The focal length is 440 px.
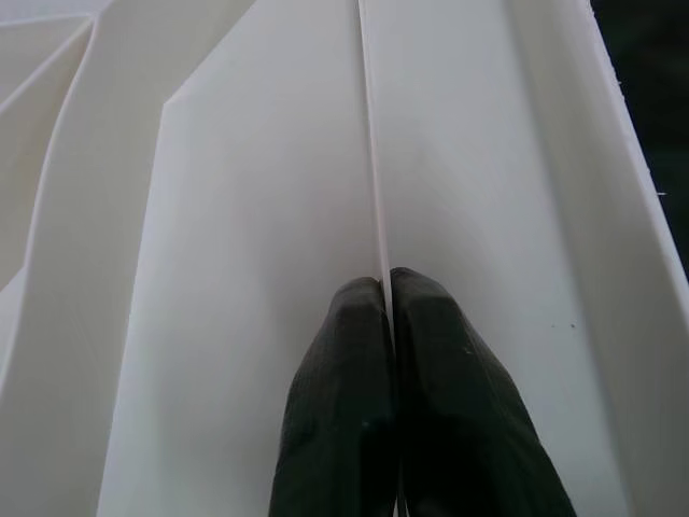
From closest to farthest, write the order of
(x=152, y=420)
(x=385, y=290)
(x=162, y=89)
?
(x=385, y=290), (x=152, y=420), (x=162, y=89)

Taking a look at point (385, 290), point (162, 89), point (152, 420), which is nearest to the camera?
point (385, 290)

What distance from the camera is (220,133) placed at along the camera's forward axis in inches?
6.19

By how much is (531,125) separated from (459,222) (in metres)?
0.04

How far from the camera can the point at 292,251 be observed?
0.13 meters

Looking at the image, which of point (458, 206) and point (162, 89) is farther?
point (162, 89)

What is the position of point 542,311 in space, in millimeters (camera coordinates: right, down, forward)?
(48, 14, 108)

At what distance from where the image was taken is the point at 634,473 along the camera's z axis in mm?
90

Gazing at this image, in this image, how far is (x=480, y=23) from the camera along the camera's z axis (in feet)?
0.48

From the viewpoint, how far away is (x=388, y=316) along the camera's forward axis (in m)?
0.08

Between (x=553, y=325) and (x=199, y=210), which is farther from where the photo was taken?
(x=199, y=210)

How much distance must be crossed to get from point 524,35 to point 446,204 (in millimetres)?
66

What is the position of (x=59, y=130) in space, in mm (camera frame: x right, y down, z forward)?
(-95, -41, 142)

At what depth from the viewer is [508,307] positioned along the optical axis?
11.0cm

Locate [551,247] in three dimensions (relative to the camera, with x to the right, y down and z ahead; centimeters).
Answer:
(5.3, -0.3, 11.3)

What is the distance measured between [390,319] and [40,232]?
113mm

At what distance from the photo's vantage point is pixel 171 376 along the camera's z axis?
12.5 cm

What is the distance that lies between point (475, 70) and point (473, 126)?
0.02 meters

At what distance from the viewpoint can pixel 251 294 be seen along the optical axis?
12.8 centimetres

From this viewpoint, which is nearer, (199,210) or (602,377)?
(602,377)

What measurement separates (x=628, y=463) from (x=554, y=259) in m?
0.05

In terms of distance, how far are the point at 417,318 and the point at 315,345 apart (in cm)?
1.7

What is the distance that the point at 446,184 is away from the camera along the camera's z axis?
125mm
